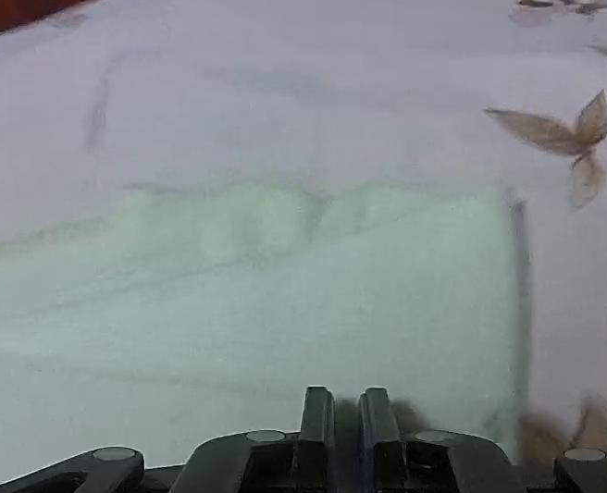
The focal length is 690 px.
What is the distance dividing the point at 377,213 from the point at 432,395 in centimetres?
7.3

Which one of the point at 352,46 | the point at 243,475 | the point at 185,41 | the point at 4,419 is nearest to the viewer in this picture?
the point at 243,475

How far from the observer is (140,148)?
28.8cm

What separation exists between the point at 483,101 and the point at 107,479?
0.730 ft

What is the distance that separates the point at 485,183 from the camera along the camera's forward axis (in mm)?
229

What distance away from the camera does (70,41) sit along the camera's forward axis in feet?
1.28

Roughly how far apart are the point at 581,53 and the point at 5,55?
0.34m

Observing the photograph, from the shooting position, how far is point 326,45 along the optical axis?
1.042 feet

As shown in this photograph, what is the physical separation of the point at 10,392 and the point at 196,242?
3.18 inches

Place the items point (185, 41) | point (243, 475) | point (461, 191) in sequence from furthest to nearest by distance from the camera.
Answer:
point (185, 41) → point (461, 191) → point (243, 475)

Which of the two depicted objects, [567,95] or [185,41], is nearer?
[567,95]

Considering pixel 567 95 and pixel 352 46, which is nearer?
pixel 567 95

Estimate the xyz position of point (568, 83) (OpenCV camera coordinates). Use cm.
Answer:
(10.9, -6.7, 26.3)

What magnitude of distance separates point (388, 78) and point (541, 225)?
0.361ft

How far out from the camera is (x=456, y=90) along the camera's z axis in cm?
27.4

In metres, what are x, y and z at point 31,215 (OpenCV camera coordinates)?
(-0.112, -0.013, 0.268)

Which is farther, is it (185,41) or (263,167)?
(185,41)

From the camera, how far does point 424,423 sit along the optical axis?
0.17m

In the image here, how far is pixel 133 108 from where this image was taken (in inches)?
12.29

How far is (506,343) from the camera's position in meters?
0.18

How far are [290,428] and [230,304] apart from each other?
1.97 inches

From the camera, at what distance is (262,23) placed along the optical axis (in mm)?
348

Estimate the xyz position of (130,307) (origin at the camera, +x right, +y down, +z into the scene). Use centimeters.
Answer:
(-5.6, 2.0, 21.7)
